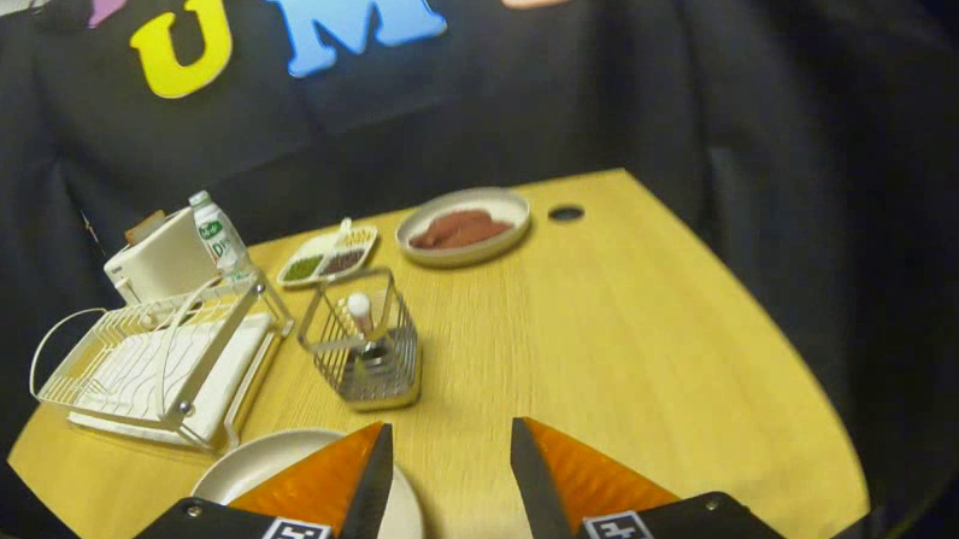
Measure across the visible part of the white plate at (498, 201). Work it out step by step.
Real size ≈ 20.3 cm
Edges: (397, 242), (529, 213)
Apparent size = sqrt((529 - 397)^2 + (242 - 213)^2) = 135 px
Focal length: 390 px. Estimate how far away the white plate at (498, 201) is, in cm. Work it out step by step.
Depth = focal length * real size / apparent size = 390 * 20.3 / 135 = 58.6 cm
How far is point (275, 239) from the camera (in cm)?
85.2
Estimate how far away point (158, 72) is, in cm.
61.0
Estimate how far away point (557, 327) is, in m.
0.361
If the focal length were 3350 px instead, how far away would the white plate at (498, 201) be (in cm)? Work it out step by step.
Depth = focal length * real size / apparent size = 3350 * 20.3 / 135 = 503.7 cm
